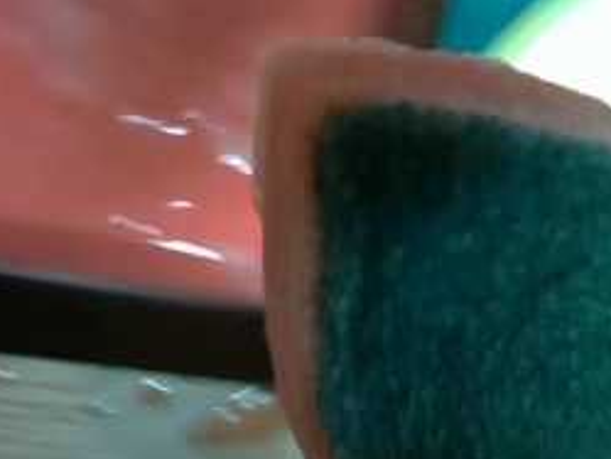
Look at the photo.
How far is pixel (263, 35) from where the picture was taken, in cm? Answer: From the viewpoint of this photo, pixel (263, 35) is 24.7 cm away.
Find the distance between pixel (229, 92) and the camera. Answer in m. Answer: The distance between the lens and pixel (229, 92) is 0.256 m.
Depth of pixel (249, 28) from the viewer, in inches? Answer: In camera coordinates, pixel (249, 28) has a depth of 9.7 in.
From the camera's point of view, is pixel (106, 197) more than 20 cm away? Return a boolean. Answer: true
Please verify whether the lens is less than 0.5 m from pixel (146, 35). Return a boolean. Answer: true
